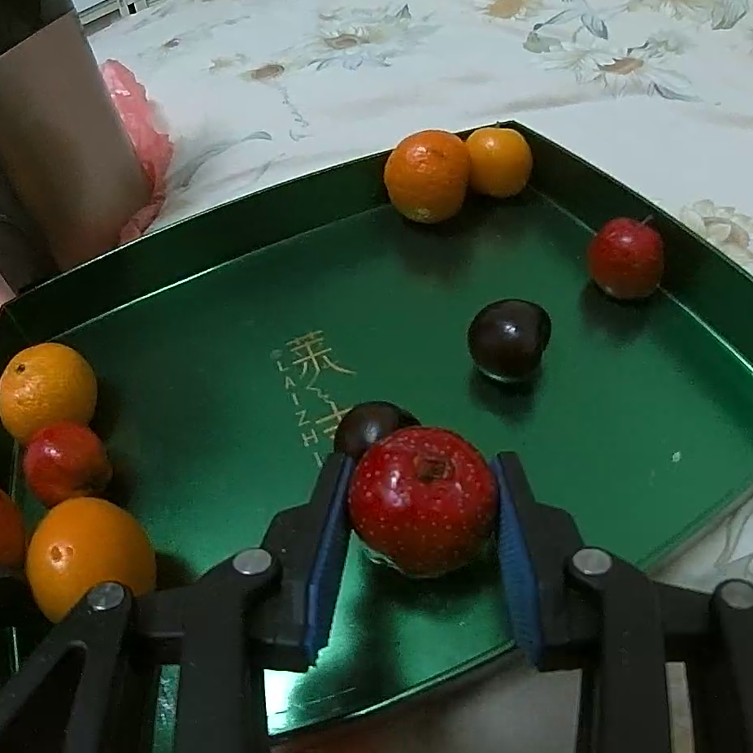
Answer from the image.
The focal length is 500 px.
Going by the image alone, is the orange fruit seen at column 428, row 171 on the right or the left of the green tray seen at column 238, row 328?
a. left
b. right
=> b
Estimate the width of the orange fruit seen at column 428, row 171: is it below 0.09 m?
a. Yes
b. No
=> a
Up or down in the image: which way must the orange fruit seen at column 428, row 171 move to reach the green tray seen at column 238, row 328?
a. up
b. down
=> b
